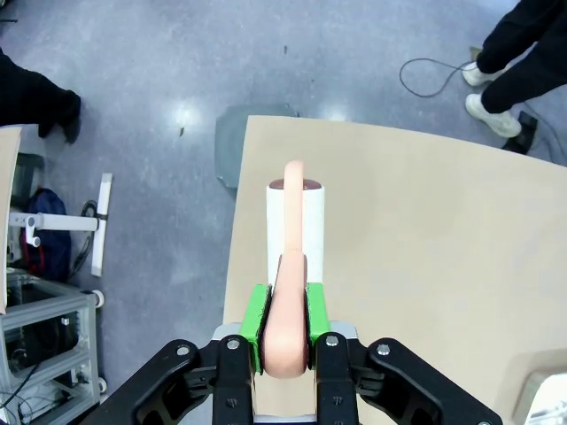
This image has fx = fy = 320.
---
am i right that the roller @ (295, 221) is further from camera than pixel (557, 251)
No

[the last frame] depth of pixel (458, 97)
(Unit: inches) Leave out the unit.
49.8

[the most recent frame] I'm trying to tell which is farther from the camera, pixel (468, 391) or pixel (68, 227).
pixel (68, 227)

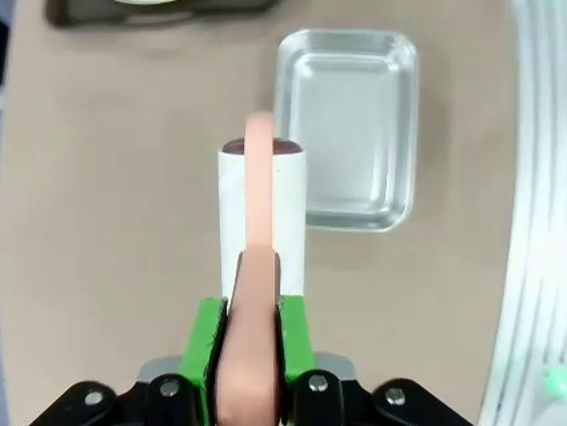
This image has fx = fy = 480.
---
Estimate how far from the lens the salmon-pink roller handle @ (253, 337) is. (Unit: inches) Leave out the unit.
5.2

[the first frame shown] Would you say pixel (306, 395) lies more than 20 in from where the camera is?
No

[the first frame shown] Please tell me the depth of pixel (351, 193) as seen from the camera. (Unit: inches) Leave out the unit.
17.2

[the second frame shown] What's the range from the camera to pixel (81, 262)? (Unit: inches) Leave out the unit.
20.5

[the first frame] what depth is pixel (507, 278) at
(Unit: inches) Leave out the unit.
16.1

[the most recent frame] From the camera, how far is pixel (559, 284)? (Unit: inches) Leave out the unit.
24.0

